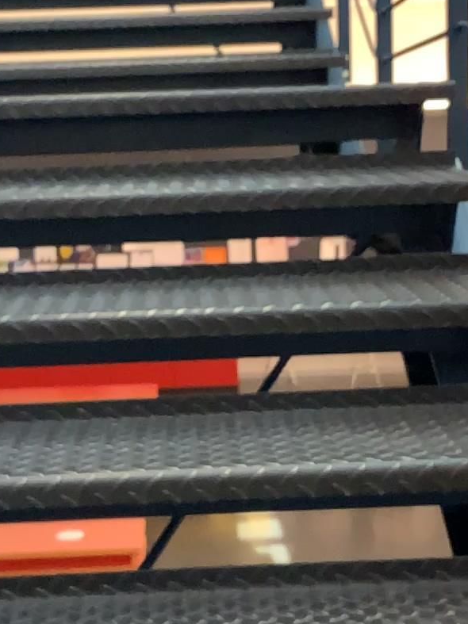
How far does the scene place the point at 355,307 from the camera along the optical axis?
2.08 meters

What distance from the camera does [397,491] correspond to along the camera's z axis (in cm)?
172

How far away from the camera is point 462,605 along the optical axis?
1584mm

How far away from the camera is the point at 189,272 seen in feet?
7.27

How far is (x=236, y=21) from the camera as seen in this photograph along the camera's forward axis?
4263 mm

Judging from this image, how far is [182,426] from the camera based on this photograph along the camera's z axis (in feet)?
5.80

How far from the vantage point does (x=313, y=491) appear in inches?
66.7

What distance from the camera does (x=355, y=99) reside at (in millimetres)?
2680

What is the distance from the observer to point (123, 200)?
2.39 m
